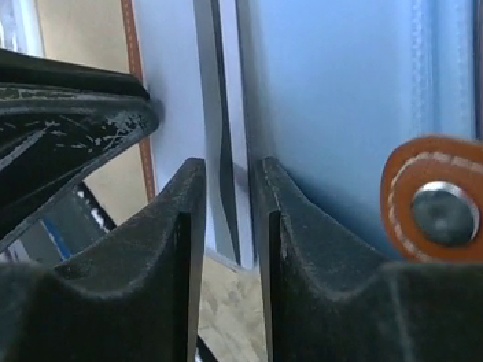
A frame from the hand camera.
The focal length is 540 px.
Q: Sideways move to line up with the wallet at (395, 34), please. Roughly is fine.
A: 0.03 meters to the right.
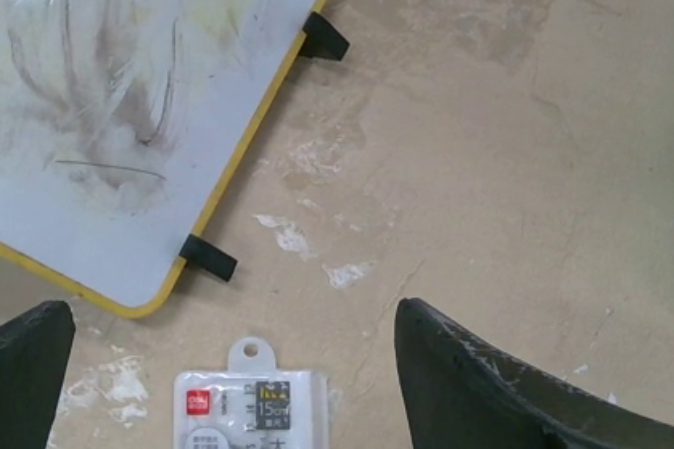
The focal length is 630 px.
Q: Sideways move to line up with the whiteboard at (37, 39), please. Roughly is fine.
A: 0.10 meters to the left.
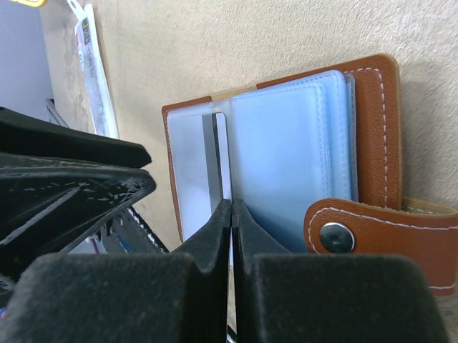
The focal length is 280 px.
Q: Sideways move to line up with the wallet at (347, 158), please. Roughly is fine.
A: 0.03 meters to the right.
